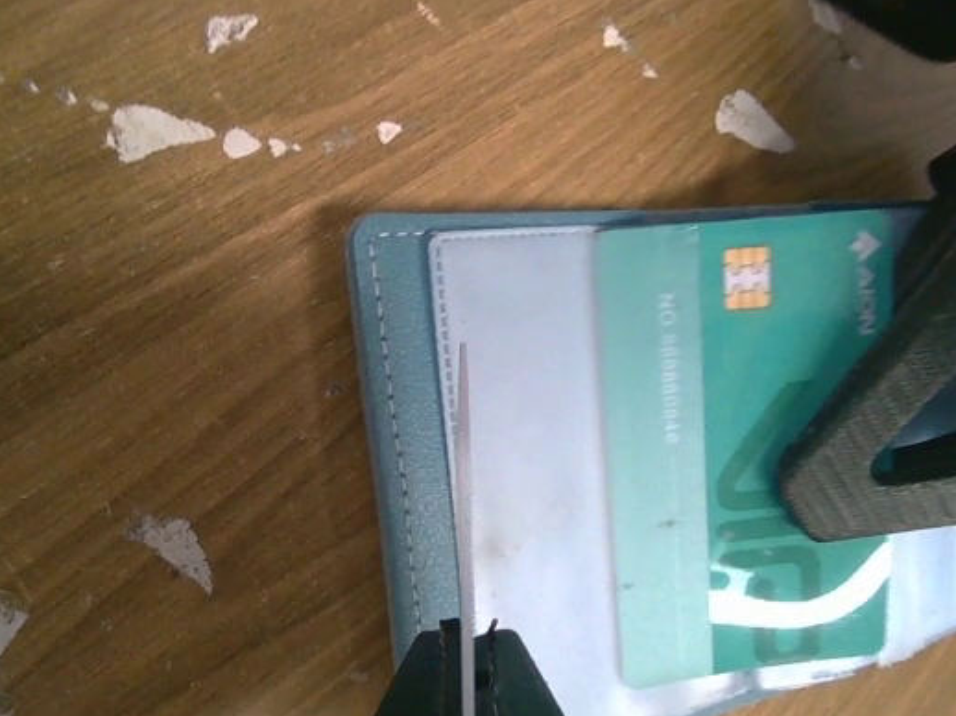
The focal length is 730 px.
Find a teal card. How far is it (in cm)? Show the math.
Location: (733, 322)
Edges: (741, 219), (768, 663)
Apparent size = sqrt((768 - 741)^2 + (663 - 219)^2) = 445 px
Real size: about 8.3 cm
Distance from the camera = focal length * real size / apparent size = 730 * 8.3 / 445 = 13.6 cm
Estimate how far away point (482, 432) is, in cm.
11.9
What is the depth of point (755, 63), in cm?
14.8
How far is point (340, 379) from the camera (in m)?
0.114
